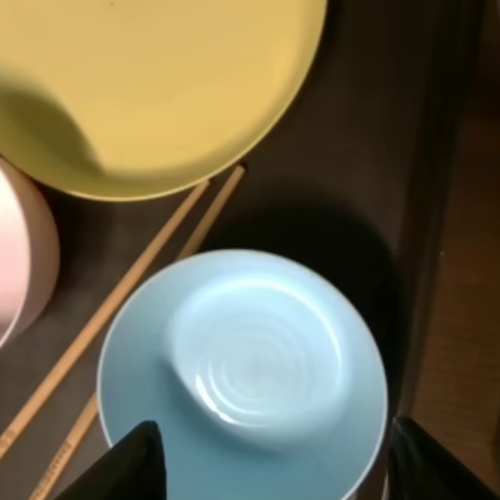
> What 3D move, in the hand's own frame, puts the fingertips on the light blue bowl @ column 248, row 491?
Left by 0.009 m, down by 0.117 m and forward by 0.100 m
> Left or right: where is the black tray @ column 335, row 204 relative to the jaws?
Right
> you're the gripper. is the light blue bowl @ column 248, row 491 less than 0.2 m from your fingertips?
Yep
